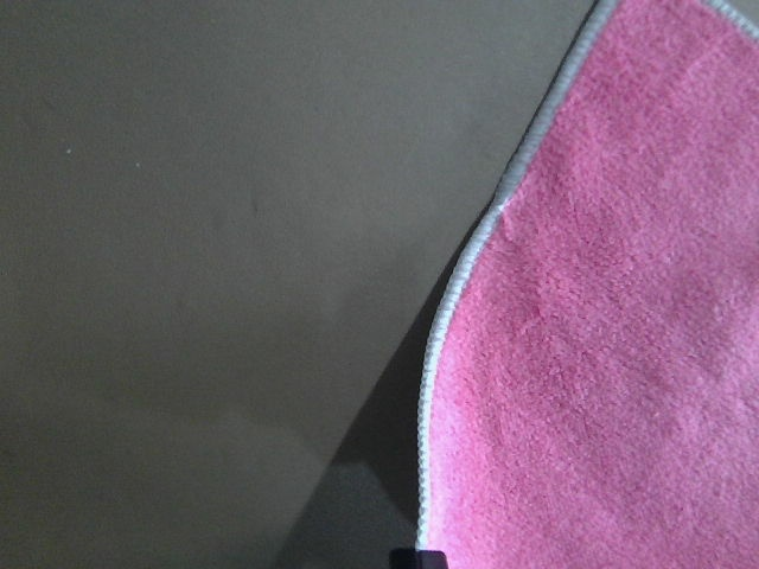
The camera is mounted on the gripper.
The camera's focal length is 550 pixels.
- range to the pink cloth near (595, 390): 202mm
